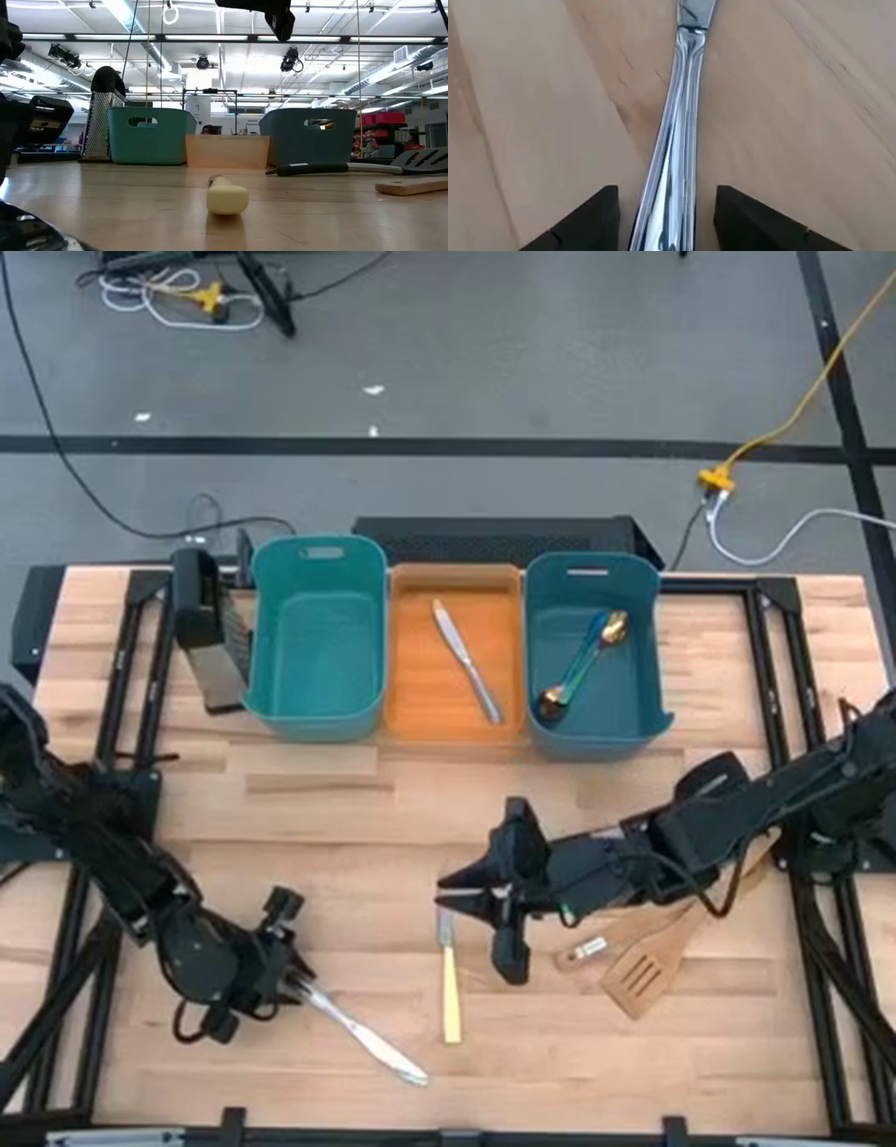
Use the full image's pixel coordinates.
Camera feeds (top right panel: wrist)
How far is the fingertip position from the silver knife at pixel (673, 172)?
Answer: 1.1 cm
